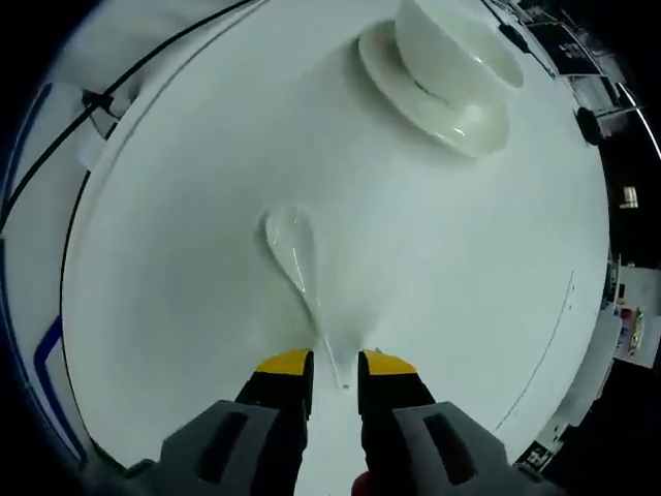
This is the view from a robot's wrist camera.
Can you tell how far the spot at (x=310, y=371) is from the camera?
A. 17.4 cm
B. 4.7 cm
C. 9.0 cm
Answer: C. 9.0 cm
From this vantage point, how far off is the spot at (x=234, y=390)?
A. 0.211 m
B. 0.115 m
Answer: B. 0.115 m
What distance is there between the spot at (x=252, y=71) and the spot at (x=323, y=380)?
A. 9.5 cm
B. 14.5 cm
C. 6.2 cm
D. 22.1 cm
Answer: D. 22.1 cm
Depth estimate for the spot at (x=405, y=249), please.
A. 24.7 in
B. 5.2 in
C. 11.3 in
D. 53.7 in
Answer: B. 5.2 in
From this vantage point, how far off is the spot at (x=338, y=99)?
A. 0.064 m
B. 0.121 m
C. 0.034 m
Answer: B. 0.121 m
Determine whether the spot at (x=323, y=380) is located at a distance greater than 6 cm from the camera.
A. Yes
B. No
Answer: A. Yes
